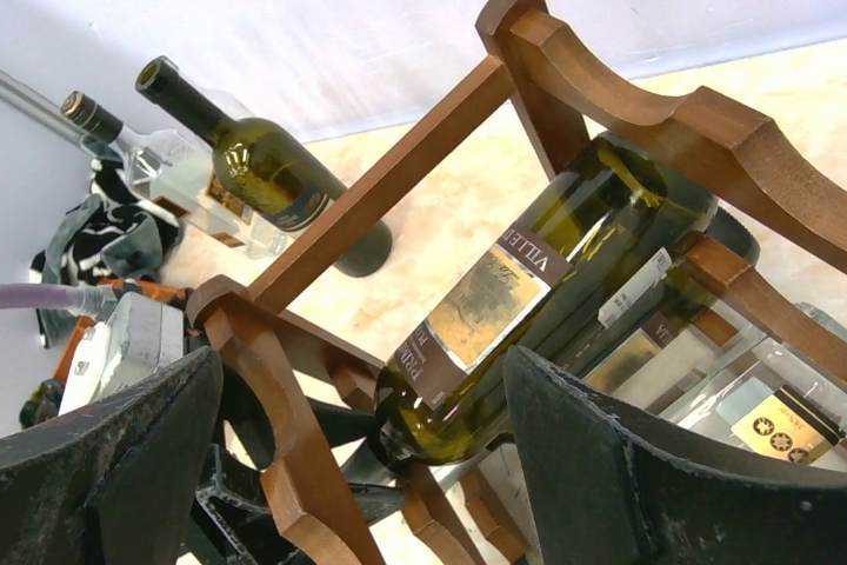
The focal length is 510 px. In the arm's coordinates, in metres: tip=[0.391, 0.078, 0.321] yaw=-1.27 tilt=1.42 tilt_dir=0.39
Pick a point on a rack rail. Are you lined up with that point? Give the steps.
Rack rail: at (272, 400)
Where the gripper would land if it went straight down: (578, 492)
Offset right in the picture: about -0.090 m
Offset up in the picture: about 0.018 m
Picture right, in the arm's axes = (cos(yaw), sin(yaw)) = (cos(-1.27), sin(-1.27)) = (0.296, -0.955)
Picture up, in the arm's axes = (-sin(yaw), cos(yaw)) = (0.955, 0.296)
Move = offset right * picture right + offset up * picture up = -0.090 * (0.296, -0.955) + 0.018 * (0.955, 0.296) = (-0.009, 0.091) m
Goal = tip + move = (0.391, 0.078) + (-0.009, 0.091) = (0.382, 0.169) m
Distance to move = sqrt((-0.009)^2 + 0.091^2) = 0.091 m
Lined up (within 0.02 m)? 0.091 >= 0.02, so no
